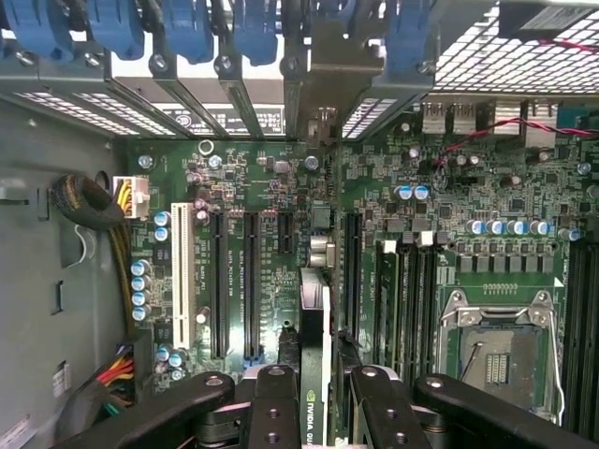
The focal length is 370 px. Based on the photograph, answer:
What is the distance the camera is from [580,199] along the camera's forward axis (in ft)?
0.76

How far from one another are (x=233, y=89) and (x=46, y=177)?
96 millimetres

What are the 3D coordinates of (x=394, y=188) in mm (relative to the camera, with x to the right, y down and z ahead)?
(59, -25, 226)

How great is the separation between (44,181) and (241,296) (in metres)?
0.12

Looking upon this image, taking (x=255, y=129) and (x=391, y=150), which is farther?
(x=391, y=150)

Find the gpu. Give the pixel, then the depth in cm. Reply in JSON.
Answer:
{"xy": [314, 338], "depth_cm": 12.9}

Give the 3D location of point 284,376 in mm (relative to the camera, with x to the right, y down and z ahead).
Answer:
(-4, 42, 105)

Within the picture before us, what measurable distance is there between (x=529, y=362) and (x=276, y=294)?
0.552ft

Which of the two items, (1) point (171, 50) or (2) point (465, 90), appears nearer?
(1) point (171, 50)

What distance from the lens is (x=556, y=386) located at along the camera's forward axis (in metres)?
0.23

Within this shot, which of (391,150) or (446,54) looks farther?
(391,150)

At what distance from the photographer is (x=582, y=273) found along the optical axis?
0.757 ft

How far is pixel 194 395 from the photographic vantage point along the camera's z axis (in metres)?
0.09

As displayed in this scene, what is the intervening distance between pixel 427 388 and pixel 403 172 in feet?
0.50

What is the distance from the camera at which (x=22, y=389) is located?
146mm

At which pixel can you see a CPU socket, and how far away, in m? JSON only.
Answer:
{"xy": [501, 351], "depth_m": 0.233}

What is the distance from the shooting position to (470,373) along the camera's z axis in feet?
0.77

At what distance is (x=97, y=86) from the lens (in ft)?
0.39

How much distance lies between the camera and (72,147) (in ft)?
0.58
